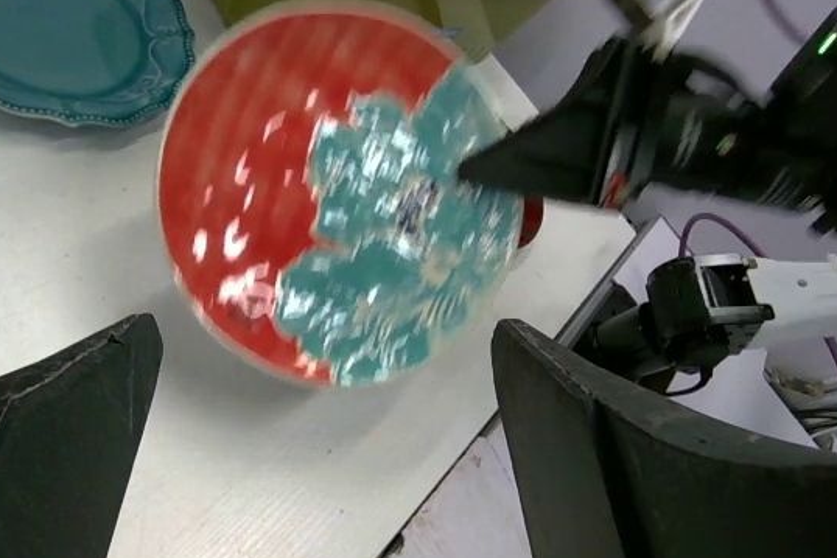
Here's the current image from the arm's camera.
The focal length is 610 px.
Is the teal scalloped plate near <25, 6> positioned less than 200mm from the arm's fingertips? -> No
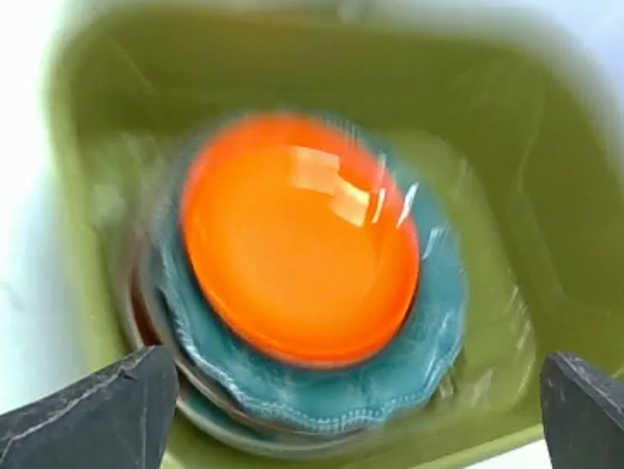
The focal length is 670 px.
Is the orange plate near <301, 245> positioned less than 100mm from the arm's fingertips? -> No
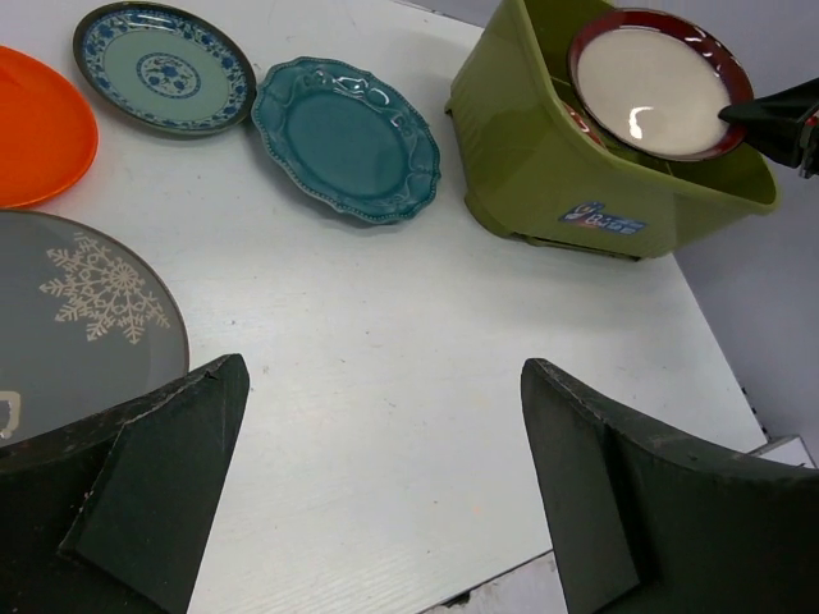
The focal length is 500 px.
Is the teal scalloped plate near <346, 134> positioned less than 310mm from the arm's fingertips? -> No
